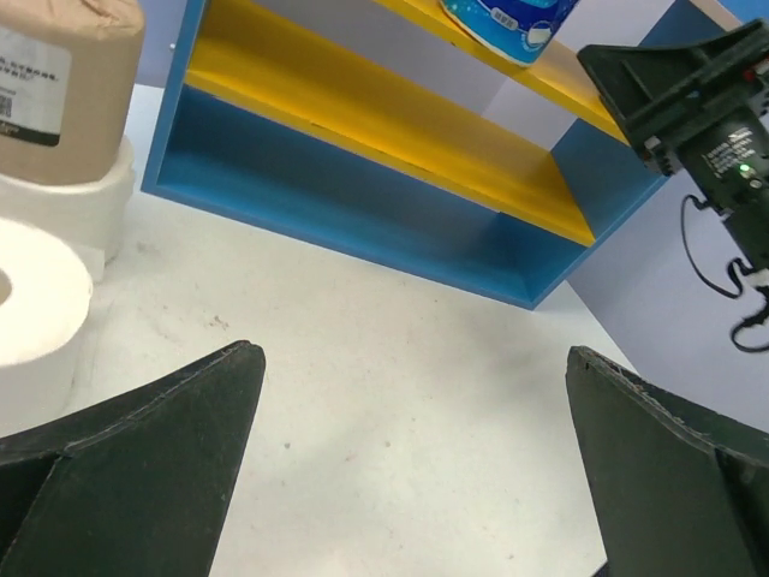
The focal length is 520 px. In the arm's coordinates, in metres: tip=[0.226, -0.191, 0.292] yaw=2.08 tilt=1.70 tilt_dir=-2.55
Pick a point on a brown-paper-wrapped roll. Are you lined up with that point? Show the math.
Brown-paper-wrapped roll: at (34, 60)
Spot straight below the gripper: below the picture
Gap right in the picture ≈ -0.193 m
Gap up in the picture ≈ 0.191 m
Picture right, in the arm's axes = (cos(yaw), sin(yaw)) = (cos(2.08), sin(2.08)) = (-0.487, 0.873)
Picture up, in the arm's axes = (-sin(yaw), cos(yaw)) = (-0.873, -0.487)
Move = gap right * picture right + gap up * picture up = -0.193 * (-0.487, 0.873) + 0.191 * (-0.873, -0.487) = (-0.073, -0.262) m
Goal = tip + move = (0.226, -0.191) + (-0.073, -0.262) = (0.153, -0.453) m
Distance to move = sqrt((-0.073)^2 + (-0.262)^2) = 0.272 m
Lined up (within 0.02 m)? 0.272 >= 0.02, so no
